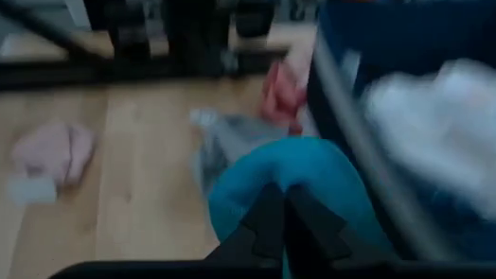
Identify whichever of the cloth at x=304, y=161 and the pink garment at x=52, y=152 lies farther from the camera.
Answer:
The more distant is the pink garment.
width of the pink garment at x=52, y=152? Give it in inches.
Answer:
Roughly 3.5 in.
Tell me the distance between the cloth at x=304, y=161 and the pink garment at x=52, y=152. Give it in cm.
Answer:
They're about 40.3 cm apart.
